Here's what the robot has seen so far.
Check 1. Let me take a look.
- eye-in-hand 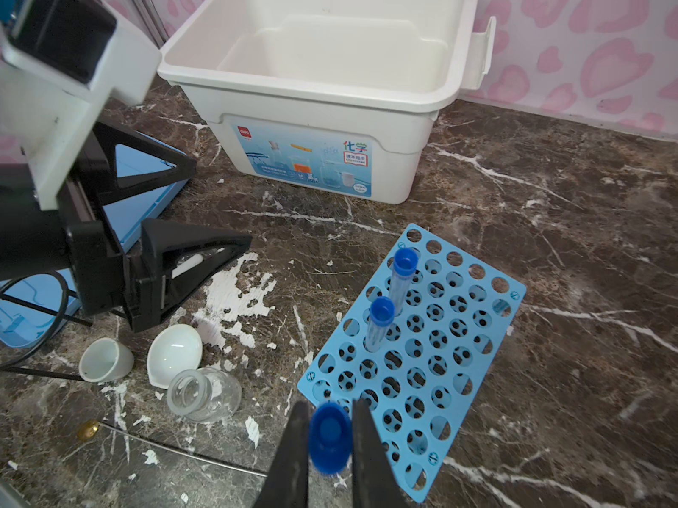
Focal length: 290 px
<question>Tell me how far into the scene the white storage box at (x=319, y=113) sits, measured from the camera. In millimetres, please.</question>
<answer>292</answer>
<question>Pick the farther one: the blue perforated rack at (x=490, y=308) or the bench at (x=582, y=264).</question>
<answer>bench</answer>
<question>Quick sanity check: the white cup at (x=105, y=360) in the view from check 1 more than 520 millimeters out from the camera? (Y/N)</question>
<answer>N.</answer>
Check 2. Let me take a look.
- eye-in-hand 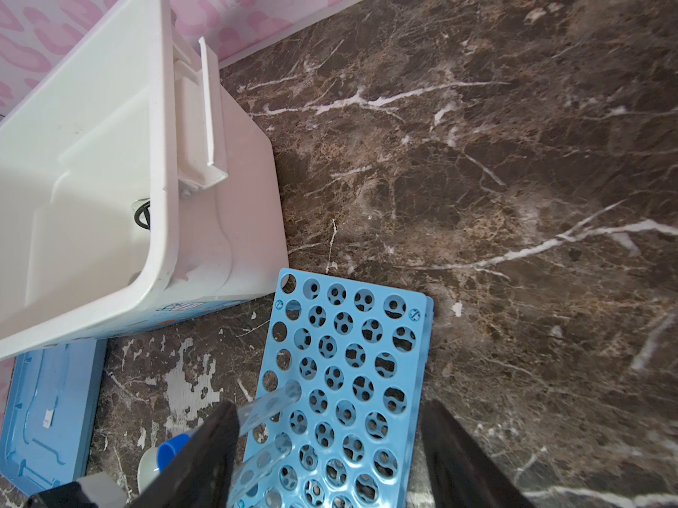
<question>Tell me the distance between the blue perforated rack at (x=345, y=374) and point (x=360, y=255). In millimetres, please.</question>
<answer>112</answer>
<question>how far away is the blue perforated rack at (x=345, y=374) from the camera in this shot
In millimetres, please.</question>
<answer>214</answer>
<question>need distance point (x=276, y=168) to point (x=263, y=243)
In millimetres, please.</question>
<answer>121</answer>
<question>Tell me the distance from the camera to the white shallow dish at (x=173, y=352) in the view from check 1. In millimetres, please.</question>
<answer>318</answer>
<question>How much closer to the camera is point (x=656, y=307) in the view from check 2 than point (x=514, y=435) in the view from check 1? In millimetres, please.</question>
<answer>78</answer>
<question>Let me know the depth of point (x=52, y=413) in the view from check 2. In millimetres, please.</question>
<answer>441</answer>
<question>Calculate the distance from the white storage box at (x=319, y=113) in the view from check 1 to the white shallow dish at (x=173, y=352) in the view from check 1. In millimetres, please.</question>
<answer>296</answer>
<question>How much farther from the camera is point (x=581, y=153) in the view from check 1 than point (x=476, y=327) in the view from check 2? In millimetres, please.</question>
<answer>184</answer>
